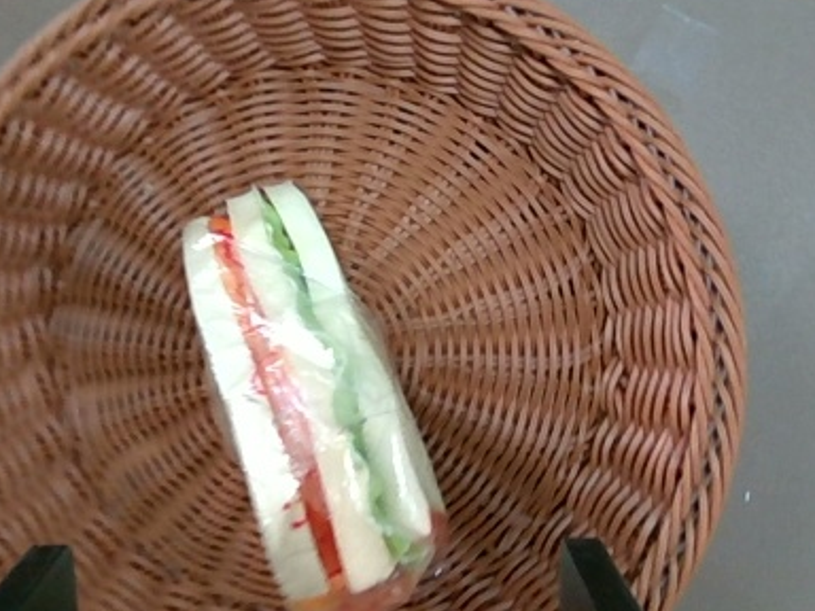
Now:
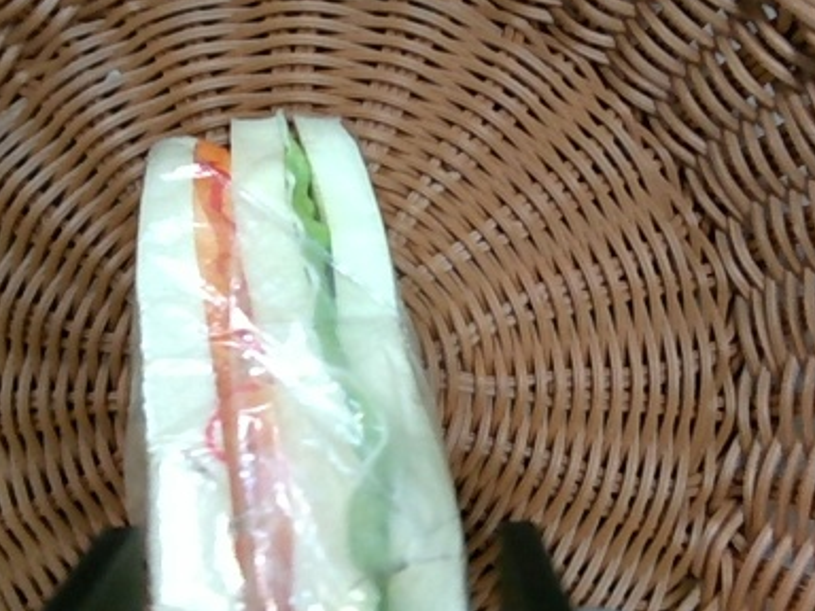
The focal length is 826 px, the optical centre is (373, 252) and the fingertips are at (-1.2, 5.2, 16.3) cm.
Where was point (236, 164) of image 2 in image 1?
[235, 227]
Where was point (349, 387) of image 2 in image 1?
[323, 339]
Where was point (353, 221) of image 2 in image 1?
[310, 245]
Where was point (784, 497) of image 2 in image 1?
[637, 345]
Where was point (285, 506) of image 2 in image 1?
[299, 407]
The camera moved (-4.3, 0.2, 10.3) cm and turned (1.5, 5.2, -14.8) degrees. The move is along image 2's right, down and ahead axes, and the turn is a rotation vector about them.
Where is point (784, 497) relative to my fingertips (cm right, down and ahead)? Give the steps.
Same point in image 1: (637, 345)
Lens distortion: small
Corrected for the turn = (637, 345) rotated by (-1.5, -5.2, 14.8) degrees = (524, 418)
Parallax in x = 524 - 784 = -260 px
Pixels from centre = 524 - 373 = 151 px
Depth = (focal length * move right - pixels from centre * move ahead) / parallax = (826 * (-4.3) - 151 * 10.3) / (-260) = (-3551.8 - 1555.3) / (-260) = -5107.1 / (-260) = 19.6 cm
Right of the camera = (x - centre x) * depth / focal length = (784 - 373) * 19.6 / 826 = 9.8 cm
Down from the camera = (y - centre y) * depth / focal length = (497 - 252) * 19.6 / 826 = 5.8 cm
From the fingertips = (right, down, depth) - fingertips = (9.8, 5.8, 19.6) - (-1.2, 5.2, 16.3) = (11.0, 0.6, 3.3) cm
Between the fingers? no
